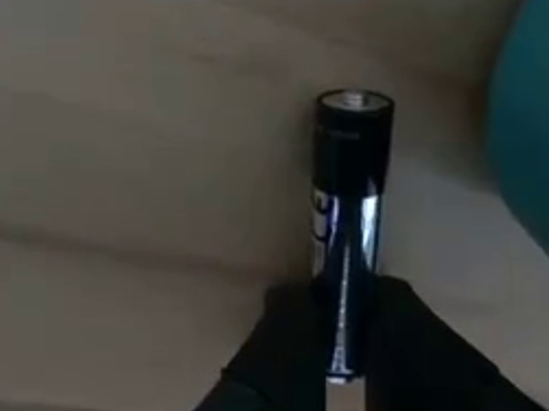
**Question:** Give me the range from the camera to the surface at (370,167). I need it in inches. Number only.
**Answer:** 3.8

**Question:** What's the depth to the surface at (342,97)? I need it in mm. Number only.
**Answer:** 95

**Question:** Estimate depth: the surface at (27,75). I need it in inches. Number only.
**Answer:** 3.3

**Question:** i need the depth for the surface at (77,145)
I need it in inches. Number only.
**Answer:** 3.5

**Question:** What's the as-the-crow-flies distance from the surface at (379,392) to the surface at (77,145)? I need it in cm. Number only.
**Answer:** 4.8

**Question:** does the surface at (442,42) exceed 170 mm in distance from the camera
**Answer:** no

